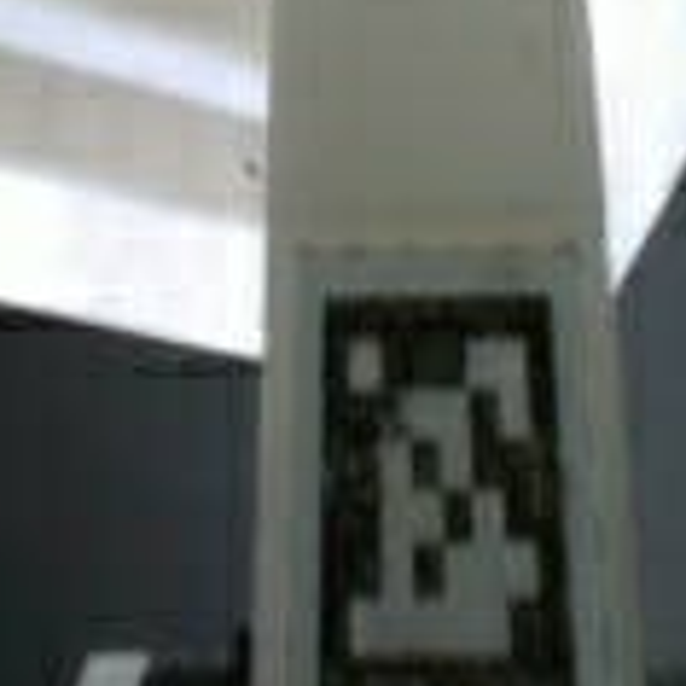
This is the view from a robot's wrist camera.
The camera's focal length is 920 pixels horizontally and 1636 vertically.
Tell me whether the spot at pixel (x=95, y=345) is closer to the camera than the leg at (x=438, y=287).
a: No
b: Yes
a
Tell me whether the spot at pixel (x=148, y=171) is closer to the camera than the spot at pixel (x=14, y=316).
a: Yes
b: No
a
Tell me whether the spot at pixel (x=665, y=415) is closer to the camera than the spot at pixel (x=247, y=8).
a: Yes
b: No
b
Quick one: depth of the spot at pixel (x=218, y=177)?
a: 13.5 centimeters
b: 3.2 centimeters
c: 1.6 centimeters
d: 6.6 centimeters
a
